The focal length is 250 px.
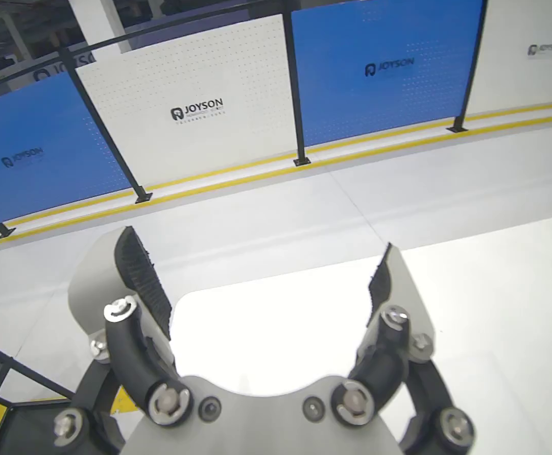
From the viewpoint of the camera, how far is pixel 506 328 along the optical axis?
1.059 feet

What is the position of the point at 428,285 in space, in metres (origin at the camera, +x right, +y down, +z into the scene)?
(0.255, 0.097, 0.402)

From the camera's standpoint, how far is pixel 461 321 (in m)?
0.345

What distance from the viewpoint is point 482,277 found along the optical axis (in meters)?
0.391

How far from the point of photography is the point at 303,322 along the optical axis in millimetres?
397

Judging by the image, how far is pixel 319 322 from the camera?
0.392 meters

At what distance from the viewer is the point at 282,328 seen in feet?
1.299

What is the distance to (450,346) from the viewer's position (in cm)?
32.2

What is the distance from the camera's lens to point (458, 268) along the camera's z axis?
1.364 feet

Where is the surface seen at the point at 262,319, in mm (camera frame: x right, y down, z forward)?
(-24, 159, 417)

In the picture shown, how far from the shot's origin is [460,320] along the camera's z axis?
34.6 cm
